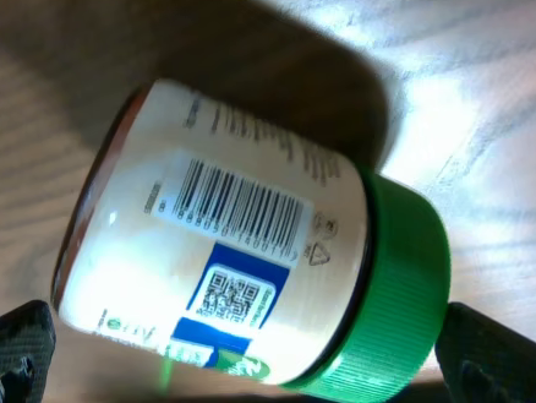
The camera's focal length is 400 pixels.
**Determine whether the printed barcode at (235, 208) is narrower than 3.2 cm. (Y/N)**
Y

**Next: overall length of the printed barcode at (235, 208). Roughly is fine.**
3 cm

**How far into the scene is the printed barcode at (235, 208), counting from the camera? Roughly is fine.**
8 cm

